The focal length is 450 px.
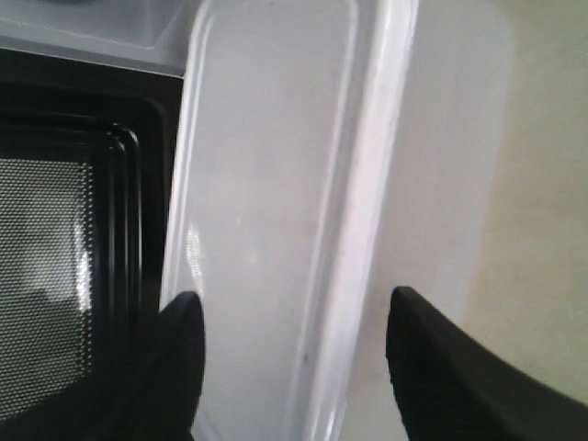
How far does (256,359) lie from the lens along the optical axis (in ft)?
0.53

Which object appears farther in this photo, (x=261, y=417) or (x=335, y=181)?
(x=261, y=417)

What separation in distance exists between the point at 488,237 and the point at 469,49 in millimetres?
66

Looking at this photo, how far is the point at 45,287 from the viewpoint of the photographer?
282 mm

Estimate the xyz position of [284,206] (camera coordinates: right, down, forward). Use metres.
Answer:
(-0.003, 0.001, 0.150)

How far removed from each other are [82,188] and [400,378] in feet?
0.86

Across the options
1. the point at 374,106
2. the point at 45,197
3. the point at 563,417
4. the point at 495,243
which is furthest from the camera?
the point at 45,197

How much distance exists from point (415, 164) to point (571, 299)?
0.236 ft

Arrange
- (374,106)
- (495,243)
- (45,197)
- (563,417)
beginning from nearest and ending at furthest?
(563,417) → (374,106) → (495,243) → (45,197)

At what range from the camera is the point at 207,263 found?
0.20m

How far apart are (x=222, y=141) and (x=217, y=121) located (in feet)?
0.04

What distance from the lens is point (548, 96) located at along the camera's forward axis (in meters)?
0.14

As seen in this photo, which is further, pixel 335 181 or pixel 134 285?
pixel 134 285

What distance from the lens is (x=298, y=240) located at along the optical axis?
0.14m

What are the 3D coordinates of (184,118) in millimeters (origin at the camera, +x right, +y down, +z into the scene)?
(-53, -41, 222)

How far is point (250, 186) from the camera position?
170mm

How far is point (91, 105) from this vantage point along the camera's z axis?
0.30 meters

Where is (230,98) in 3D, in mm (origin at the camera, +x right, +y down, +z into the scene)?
(-26, -43, 188)

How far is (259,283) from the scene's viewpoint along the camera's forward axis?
16.1 centimetres

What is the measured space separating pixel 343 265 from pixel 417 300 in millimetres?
23

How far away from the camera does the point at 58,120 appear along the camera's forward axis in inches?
11.56

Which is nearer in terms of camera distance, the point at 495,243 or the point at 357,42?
the point at 357,42

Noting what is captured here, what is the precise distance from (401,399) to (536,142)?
87 millimetres
